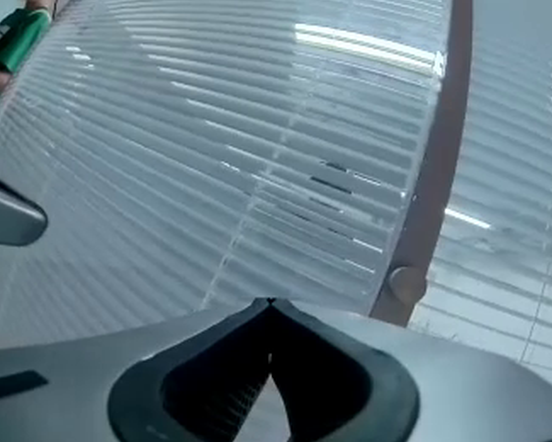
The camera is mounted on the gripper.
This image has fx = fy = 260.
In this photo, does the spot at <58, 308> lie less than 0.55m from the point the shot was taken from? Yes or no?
Yes
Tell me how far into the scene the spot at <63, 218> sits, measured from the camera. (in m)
~0.338m
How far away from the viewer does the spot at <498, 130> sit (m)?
~0.219m
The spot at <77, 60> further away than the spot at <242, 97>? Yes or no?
Yes
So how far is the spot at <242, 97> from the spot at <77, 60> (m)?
~0.482m
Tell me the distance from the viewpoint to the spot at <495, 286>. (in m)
~0.207m
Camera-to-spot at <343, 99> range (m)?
~0.269m
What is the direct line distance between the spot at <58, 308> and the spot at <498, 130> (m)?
~0.618m
